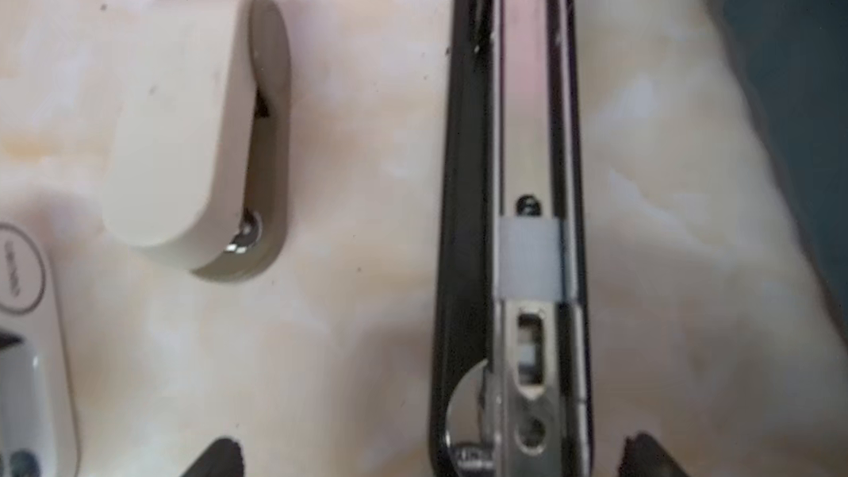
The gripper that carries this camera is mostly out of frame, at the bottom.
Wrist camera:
- What distance is the stapler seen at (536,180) from the camera at (mm)?
- 109 mm
- gripper has to go right for the stapler? True or false?
- True
